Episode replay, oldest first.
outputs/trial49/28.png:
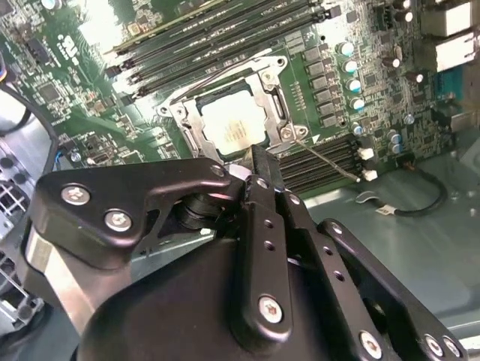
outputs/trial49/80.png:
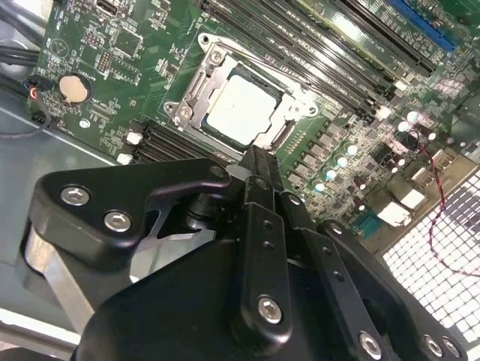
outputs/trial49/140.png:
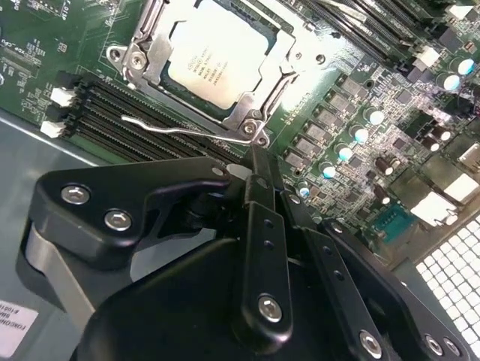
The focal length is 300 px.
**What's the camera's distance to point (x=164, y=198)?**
9.1 centimeters.

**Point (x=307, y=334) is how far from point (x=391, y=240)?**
16.7 centimeters.

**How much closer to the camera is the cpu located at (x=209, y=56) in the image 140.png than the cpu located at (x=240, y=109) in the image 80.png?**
7.0 centimeters.

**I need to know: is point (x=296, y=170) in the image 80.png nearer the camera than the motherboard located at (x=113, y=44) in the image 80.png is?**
Nope.

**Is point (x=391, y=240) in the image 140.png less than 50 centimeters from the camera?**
Yep.

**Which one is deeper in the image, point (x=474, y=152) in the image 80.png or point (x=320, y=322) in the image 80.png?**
Point (x=474, y=152) in the image 80.png.

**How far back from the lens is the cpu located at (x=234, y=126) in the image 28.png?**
22.9 centimeters.

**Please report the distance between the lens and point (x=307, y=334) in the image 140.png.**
6.8 centimeters.

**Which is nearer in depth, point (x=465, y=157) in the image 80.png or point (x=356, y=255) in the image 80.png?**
Point (x=356, y=255) in the image 80.png.

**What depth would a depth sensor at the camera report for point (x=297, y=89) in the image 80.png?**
22.2 centimeters.

